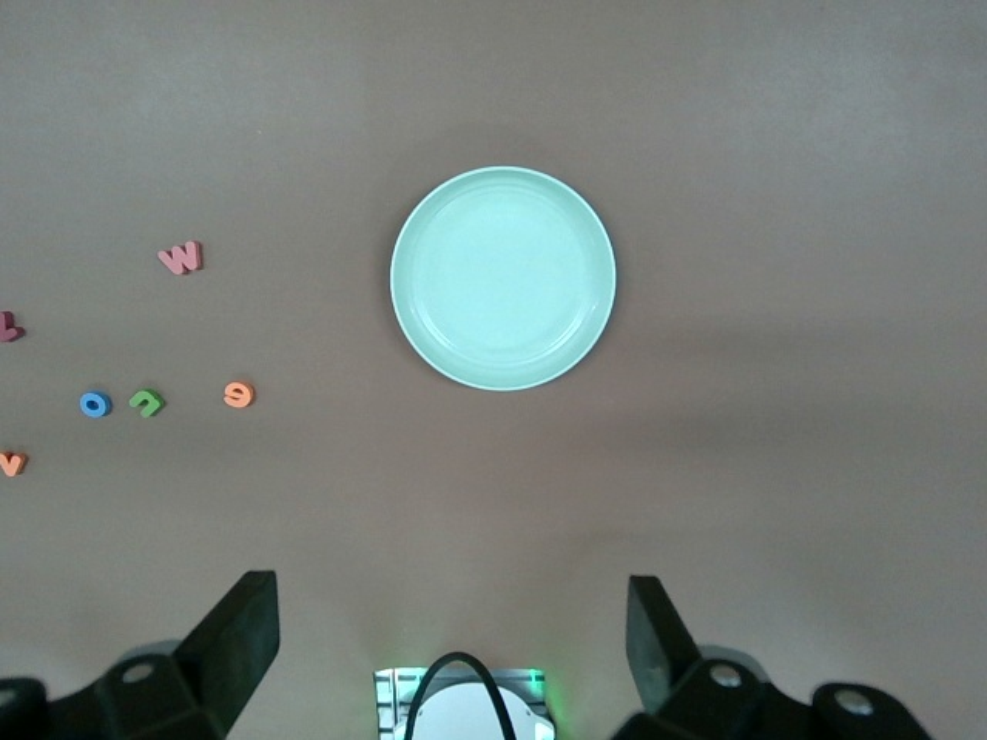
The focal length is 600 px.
Input: Set the gripper width for the blue plate at (501, 265): how wide is it?
Output: Around 0.197 m.
